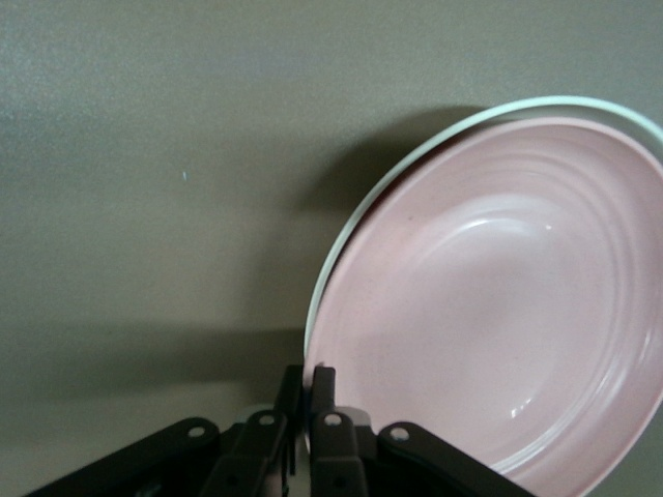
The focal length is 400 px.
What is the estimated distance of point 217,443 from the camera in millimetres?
111

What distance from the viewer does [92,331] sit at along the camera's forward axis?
167 millimetres

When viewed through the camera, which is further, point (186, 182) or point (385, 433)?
point (186, 182)

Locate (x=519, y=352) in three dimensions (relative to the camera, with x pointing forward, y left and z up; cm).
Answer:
(19.8, -9.1, -4.9)

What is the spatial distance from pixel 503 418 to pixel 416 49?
0.181 metres

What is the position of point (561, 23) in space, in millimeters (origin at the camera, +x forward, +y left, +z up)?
(172, -98, 100)

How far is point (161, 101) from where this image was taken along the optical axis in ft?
0.486

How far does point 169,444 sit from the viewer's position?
0.342ft

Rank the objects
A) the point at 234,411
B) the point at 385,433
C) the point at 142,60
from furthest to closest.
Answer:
the point at 234,411 > the point at 142,60 > the point at 385,433

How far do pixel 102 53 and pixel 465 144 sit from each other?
0.133m

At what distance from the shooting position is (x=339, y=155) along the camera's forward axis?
0.168 meters

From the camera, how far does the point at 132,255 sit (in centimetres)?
16.1

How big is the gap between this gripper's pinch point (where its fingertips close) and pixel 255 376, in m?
0.036

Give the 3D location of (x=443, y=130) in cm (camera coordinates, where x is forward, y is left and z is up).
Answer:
(17.0, -4.6, 5.2)

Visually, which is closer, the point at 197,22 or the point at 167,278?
the point at 197,22

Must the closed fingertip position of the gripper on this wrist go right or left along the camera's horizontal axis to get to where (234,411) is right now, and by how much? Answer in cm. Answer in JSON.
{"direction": "left", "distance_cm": 3.8}

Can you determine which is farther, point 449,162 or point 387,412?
point 387,412

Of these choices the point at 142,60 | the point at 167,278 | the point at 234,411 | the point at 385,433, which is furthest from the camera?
the point at 234,411

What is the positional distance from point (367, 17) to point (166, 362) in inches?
6.57

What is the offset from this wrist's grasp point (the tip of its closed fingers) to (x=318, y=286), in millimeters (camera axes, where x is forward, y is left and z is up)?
(6, -4, 48)

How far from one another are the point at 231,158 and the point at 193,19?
0.165ft

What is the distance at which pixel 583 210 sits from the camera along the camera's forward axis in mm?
178

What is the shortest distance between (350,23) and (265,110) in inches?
1.85

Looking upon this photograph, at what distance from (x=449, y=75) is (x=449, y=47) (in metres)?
0.011

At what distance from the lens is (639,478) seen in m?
0.258

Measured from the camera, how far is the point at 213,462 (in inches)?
4.23

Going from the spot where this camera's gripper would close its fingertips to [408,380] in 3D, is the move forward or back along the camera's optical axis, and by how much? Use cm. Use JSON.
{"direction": "forward", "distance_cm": 2.2}
